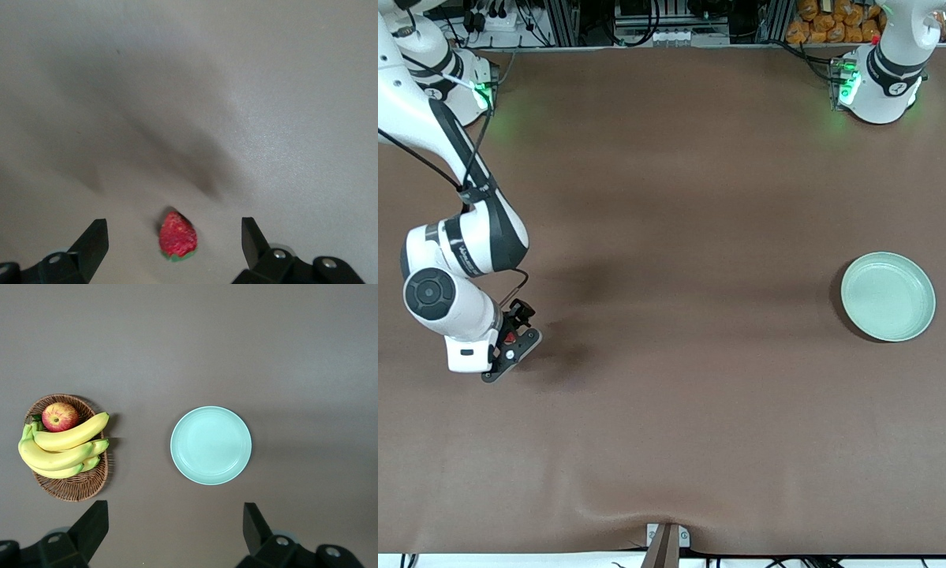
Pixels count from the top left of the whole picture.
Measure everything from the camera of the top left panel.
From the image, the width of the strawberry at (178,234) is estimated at 3 centimeters.
